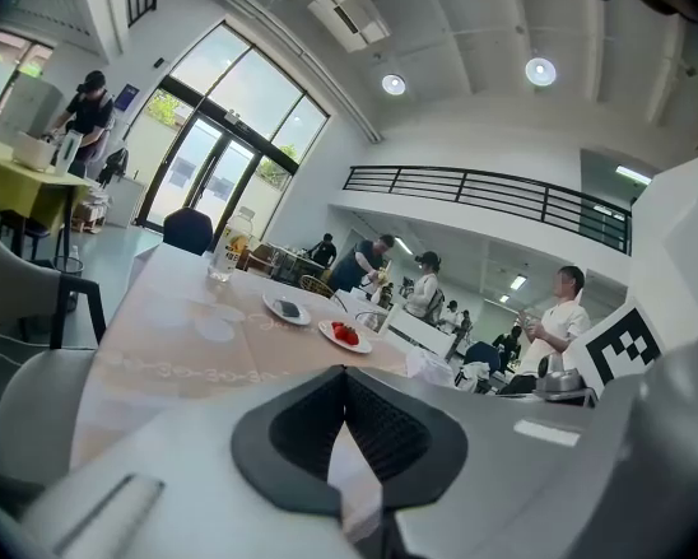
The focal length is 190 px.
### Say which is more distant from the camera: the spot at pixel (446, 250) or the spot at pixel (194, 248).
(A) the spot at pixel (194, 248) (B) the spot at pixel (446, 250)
(B)

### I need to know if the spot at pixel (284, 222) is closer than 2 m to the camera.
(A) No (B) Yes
(A)

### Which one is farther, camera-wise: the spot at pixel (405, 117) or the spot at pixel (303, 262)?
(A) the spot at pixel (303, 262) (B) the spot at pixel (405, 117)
(B)

